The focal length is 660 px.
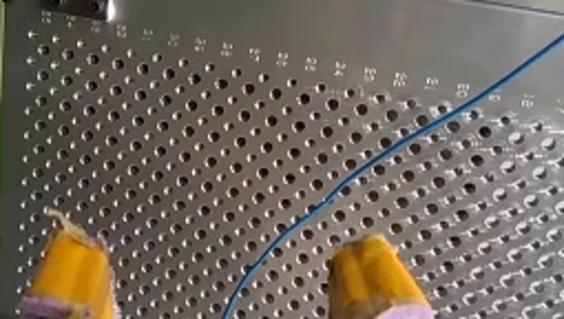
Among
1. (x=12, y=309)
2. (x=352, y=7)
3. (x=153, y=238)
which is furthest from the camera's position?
(x=12, y=309)

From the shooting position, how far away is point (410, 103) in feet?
1.515

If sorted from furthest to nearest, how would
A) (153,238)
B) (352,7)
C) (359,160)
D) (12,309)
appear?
(12,309)
(153,238)
(359,160)
(352,7)

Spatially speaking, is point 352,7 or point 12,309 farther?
point 12,309

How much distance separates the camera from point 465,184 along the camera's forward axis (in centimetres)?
47.1

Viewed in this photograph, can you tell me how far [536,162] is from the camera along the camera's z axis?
0.457m

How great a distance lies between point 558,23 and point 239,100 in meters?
0.208

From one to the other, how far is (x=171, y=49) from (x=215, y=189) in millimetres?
109

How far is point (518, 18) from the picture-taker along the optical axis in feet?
1.422

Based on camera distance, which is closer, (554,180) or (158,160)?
(554,180)

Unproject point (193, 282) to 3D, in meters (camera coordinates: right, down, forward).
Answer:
(-0.071, 0.098, 0.527)

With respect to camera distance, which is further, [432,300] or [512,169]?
[432,300]

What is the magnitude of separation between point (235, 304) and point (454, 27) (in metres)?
0.261

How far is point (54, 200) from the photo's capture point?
20.63 inches

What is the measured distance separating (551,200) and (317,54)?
182 millimetres

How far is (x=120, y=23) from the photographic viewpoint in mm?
473

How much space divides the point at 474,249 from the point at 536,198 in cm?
5.3

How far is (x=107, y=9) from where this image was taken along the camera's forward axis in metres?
0.467

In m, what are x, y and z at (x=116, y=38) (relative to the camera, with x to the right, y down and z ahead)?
(-0.121, -0.088, 0.477)

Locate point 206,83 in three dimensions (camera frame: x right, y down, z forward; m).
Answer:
(-0.054, -0.055, 0.476)

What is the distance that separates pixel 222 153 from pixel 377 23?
143mm

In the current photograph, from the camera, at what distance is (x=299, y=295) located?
20.21 inches

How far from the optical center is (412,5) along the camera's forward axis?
44.0cm
